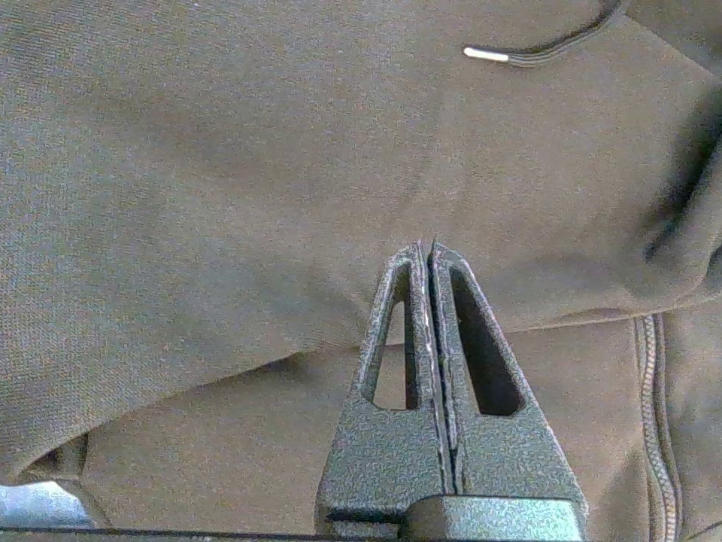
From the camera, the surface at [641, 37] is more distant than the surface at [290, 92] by 1.8 inches.
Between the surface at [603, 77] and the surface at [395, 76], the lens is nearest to the surface at [395, 76].
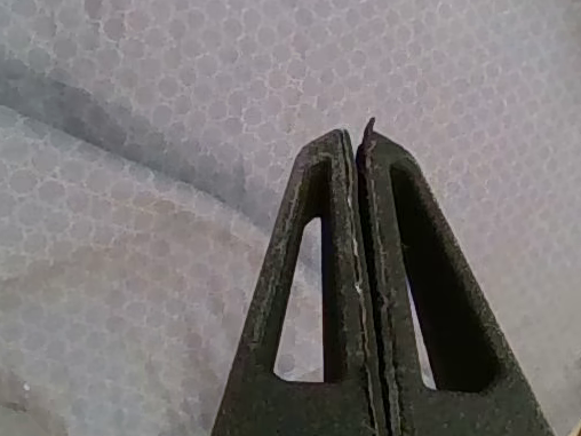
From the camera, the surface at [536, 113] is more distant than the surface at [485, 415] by 8.2 inches.
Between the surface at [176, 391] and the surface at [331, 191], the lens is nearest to the surface at [331, 191].
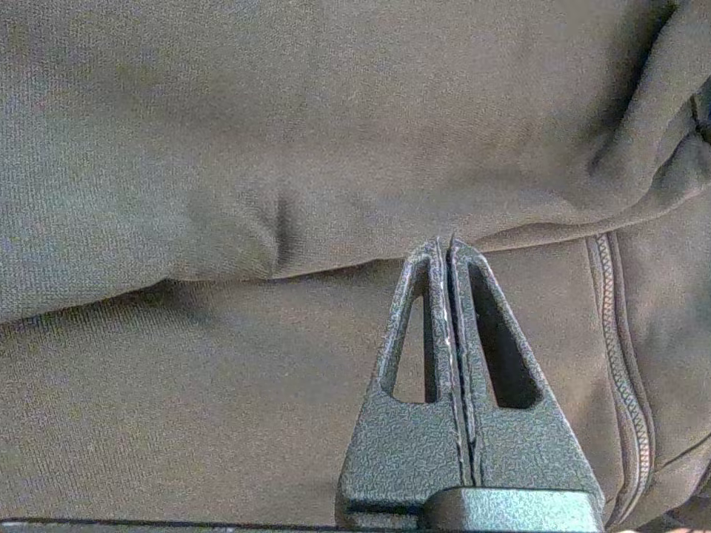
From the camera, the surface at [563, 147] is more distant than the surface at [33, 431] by 2.5 inches.
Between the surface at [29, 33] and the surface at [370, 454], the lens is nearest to the surface at [370, 454].
